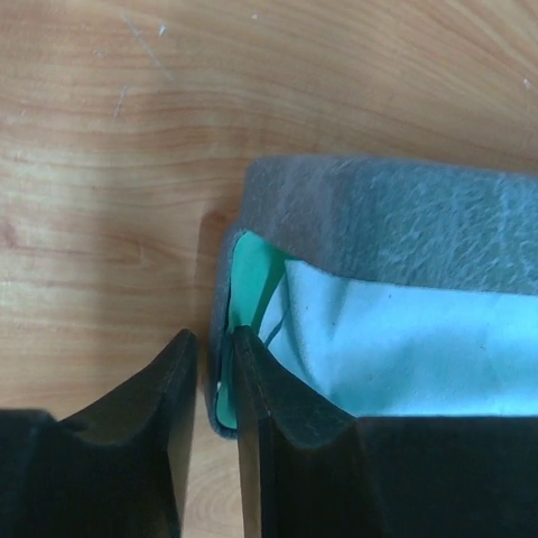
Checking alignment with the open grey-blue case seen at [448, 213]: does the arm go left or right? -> Right
